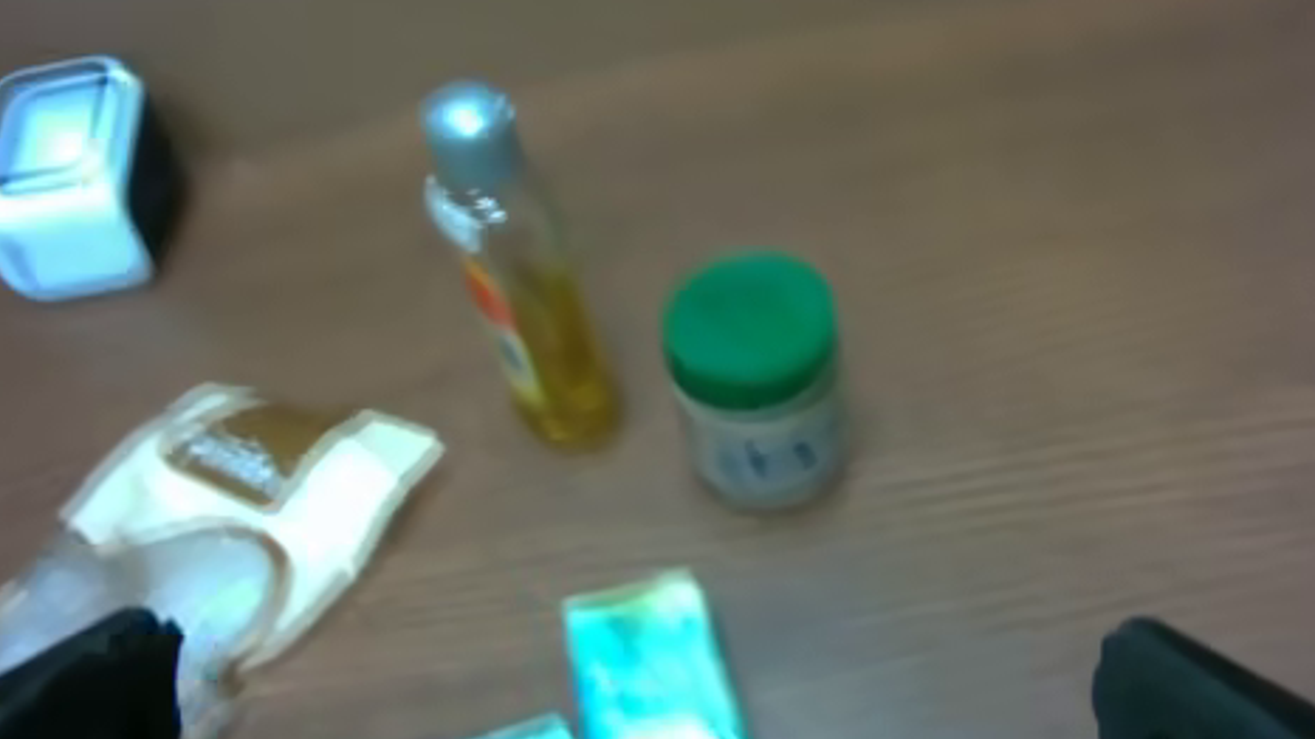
So how far away from us is the green-lidded jar in this picture? Reply in plain English.

The green-lidded jar is at a depth of 0.340 m.

I'm about to grab the green-lidded jar. How wide is it? Reply in plain English.

In reality, the green-lidded jar is 0.059 m wide.

I need the length of the green-lidded jar. Reply in plain English.

The physical length of the green-lidded jar comes to roughly 0.101 m.

Would the bottle at (489, 204) make it through a 0.02 m-wide passage?

no

How far away from the viewer does the bottle at (489, 204) sit? Reply in plain English.

Seen from the camera, the bottle at (489, 204) lies at a depth of 0.328 m.

